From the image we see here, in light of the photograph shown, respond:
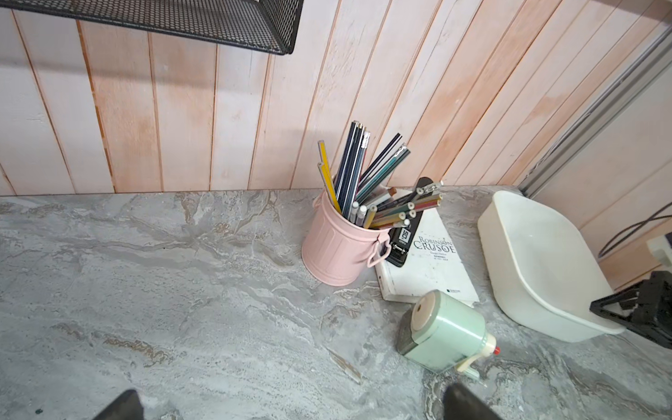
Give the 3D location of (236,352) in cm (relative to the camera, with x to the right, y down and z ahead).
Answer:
(-10.8, 14.5, 31.2)

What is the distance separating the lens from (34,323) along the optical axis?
0.257m

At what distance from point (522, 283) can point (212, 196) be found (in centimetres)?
46.1

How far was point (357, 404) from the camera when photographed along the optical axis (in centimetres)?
32.5

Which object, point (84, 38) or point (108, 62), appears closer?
point (84, 38)

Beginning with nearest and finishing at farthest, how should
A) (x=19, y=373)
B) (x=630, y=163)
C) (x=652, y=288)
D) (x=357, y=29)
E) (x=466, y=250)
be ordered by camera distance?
(x=19, y=373), (x=357, y=29), (x=652, y=288), (x=466, y=250), (x=630, y=163)

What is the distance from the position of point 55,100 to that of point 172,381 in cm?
31.3

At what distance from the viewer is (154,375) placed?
0.269 metres

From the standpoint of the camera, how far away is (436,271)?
0.476 meters

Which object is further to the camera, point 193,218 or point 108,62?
point 193,218

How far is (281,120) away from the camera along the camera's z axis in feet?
1.442

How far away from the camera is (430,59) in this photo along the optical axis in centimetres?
47.7

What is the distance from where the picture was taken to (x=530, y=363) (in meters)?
0.451

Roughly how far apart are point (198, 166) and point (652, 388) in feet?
2.398

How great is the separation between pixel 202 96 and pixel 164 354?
28.6 cm

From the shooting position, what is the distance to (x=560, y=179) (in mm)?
771

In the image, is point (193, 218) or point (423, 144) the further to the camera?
point (423, 144)

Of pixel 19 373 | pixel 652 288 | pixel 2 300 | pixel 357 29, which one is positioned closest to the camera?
pixel 19 373

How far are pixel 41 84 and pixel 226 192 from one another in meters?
0.242

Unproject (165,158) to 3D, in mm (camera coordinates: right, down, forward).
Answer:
(-238, -66, 399)

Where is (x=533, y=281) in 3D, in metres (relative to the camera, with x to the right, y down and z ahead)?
(0.334, 0.118, 0.574)

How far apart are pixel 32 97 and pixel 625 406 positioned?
0.821m

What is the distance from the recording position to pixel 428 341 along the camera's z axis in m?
0.344
